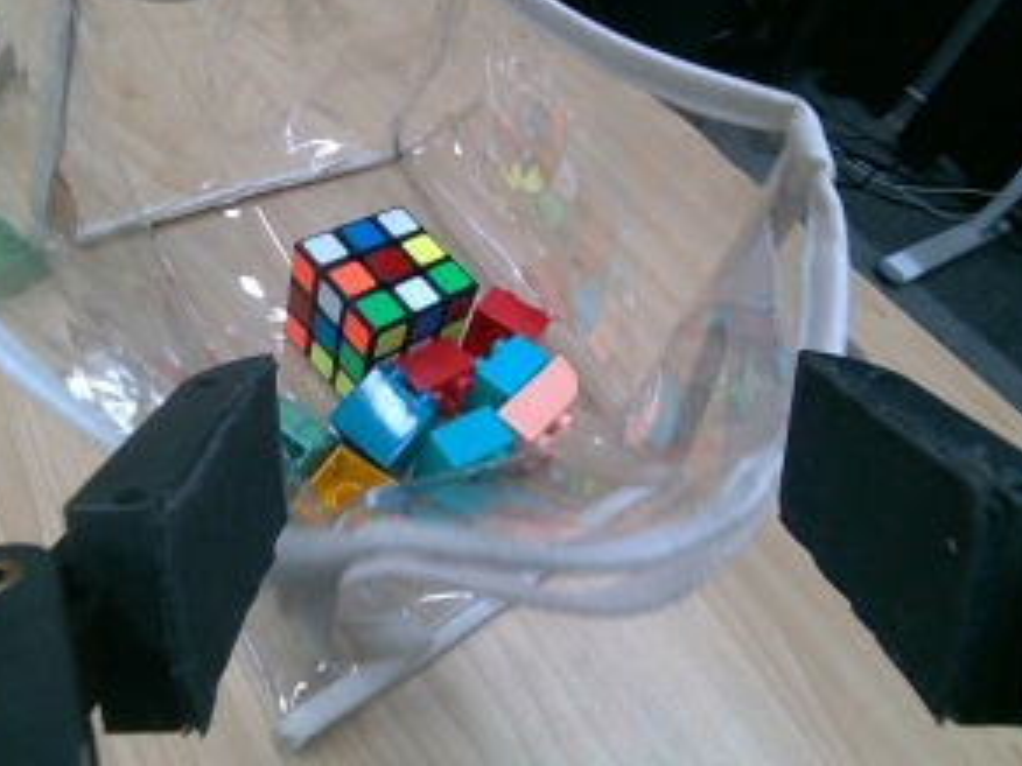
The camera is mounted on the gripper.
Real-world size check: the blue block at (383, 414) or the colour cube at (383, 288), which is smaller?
The blue block.

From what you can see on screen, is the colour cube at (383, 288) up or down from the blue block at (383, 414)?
Up.

